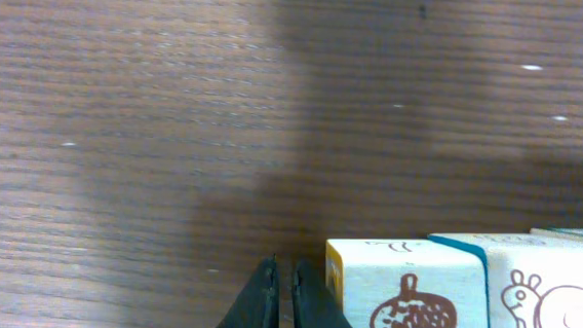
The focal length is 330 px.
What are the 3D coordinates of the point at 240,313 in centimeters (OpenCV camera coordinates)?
(-1.0, 2.9, 6.4)

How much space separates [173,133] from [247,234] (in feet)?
0.127

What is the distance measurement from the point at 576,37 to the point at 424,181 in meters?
0.069

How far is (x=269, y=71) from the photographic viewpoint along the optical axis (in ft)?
0.343

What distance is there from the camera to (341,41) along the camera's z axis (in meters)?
0.105

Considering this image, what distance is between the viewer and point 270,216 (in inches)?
3.99

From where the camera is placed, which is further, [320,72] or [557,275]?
[320,72]

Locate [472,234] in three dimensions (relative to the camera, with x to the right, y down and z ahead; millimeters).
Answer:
(54, 21, 100)

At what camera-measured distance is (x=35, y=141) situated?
0.333 feet

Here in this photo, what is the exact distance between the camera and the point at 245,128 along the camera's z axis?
103 mm

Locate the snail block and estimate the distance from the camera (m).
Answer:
(546,295), 0.074 m

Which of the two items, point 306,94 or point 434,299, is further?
point 306,94

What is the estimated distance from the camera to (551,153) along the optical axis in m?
0.104

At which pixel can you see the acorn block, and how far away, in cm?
[402,295], 7.4 cm

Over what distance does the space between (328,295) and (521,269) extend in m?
0.044

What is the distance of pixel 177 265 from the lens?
100 millimetres

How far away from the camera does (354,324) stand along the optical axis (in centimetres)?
7.4

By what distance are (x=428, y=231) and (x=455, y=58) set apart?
0.182 ft

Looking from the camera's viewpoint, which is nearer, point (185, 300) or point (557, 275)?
point (557, 275)
